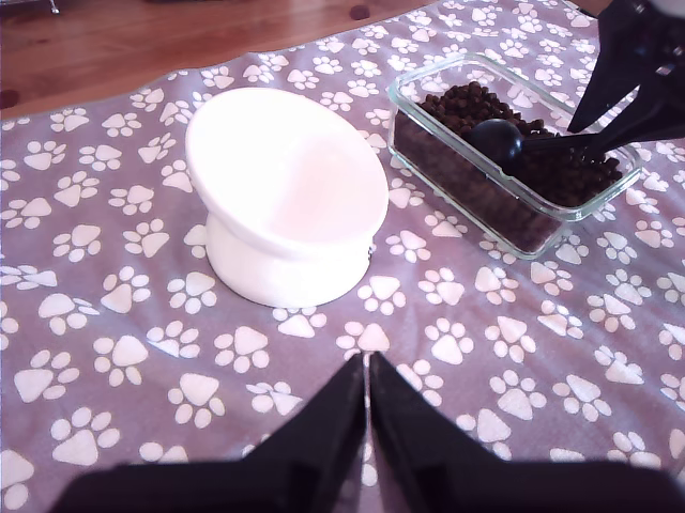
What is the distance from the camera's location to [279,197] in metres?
0.326

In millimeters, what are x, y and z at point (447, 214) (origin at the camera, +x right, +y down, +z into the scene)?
(79, -39, 392)

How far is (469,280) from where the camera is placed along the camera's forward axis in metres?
0.351

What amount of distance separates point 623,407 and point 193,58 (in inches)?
19.13

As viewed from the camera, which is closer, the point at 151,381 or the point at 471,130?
the point at 151,381

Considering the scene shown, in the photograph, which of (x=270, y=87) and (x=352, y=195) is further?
(x=270, y=87)

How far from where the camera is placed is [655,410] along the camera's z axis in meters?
0.301

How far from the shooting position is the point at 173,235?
34.4 cm

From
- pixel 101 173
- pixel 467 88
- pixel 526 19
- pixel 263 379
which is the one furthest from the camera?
pixel 526 19

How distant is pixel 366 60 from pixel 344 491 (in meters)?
0.511

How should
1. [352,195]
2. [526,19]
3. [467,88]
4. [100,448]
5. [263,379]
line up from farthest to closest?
[526,19] > [467,88] > [352,195] > [263,379] > [100,448]

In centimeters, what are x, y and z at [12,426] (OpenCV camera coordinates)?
(-17.6, 8.6, 25.2)

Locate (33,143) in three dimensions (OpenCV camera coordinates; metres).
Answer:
(-0.250, -0.094, 0.384)

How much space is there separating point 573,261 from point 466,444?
13.02 inches

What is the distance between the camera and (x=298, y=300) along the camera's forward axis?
31.3cm

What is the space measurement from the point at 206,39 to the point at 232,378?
402 mm

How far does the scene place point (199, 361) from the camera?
0.943 feet

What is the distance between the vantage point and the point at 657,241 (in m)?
0.401

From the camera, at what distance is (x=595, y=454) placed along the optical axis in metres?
0.280

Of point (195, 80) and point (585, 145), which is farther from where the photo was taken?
point (195, 80)

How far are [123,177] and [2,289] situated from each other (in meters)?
0.121

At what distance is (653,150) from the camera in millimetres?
487

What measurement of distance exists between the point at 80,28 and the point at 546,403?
0.560m
